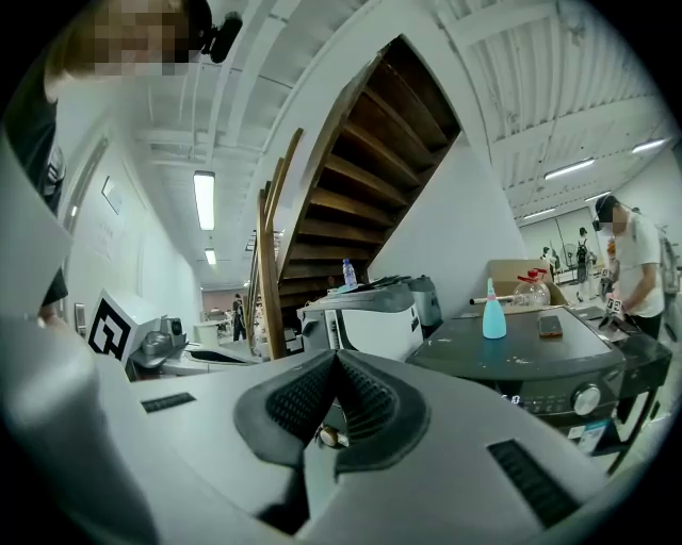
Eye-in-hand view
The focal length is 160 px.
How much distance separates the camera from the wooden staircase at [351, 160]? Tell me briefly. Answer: Roughly 115 cm.
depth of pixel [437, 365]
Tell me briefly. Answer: 36 cm.
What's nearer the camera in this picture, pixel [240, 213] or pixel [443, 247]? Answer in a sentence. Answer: Pixel [443, 247] is closer.
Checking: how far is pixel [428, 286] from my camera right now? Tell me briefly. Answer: 132 cm.
